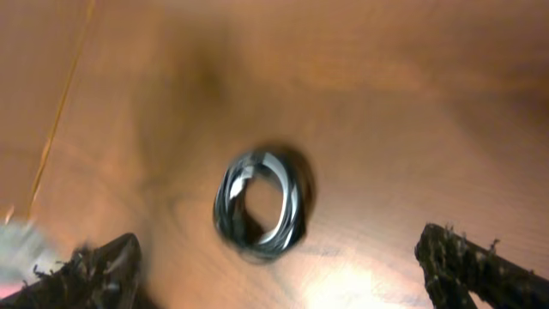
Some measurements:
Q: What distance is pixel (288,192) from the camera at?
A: About 0.314 metres.
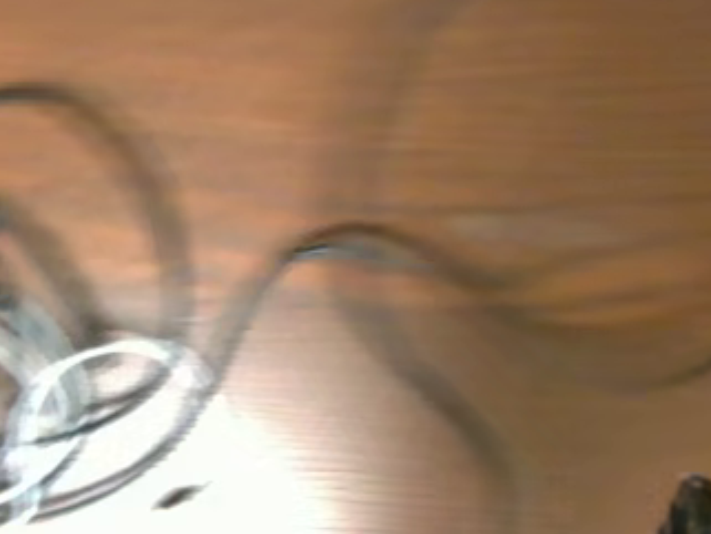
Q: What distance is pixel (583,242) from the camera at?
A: About 0.362 metres.
